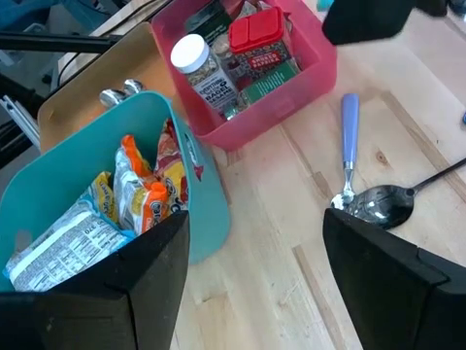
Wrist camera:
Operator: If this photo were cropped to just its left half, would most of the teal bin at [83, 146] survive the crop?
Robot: yes
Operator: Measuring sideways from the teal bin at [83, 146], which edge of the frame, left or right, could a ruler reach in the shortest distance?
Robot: left
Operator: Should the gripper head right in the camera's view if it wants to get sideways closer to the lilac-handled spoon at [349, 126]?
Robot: yes
